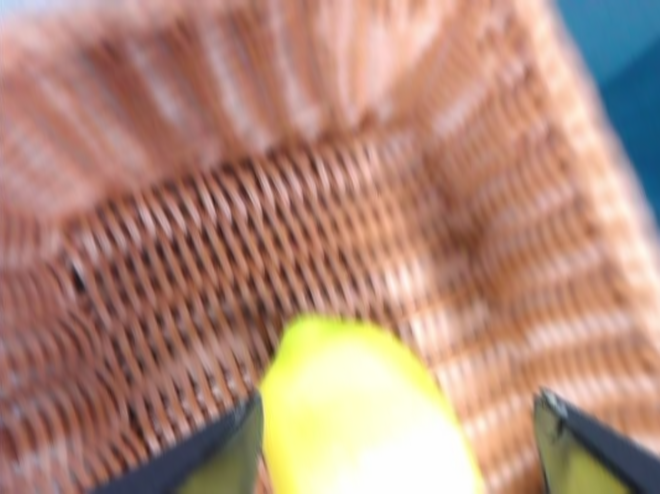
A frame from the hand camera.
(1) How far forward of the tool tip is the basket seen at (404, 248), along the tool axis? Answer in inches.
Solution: Looks like 3.5 in.
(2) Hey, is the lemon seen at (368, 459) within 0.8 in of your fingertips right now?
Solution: no
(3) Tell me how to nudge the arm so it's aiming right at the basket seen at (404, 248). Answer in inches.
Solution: The move is 0.1 in to the right and 0.6 in up.
